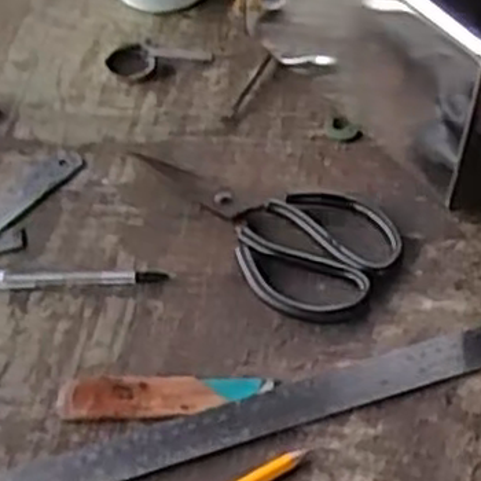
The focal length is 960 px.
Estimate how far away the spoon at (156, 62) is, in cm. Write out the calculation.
Edges: (105, 66), (213, 56)
Real span parallel to the image plane ≈ 8.7 cm
Span in pixels = √((213 - 105)² + (66 - 56)²) = 108 px
Depth = focal length · real span / span in pixels = 960 · 8.7 / 108 = 77.3 cm
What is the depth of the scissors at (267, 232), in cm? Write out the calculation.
Edges: (130, 153), (401, 264)
Real span parallel to the image plane ≈ 20.2 cm
Span in pixels = √((401 - 130)² + (264 - 153)²) = 293 px
Depth = focal length · real span / span in pixels = 960 · 20.2 / 293 = 66.2 cm
